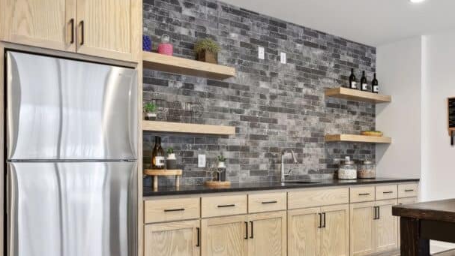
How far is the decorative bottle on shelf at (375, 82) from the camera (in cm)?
545.3
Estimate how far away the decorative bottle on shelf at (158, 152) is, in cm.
327.9
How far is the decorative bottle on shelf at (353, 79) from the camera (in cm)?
509.8
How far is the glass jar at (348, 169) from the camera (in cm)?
495.3
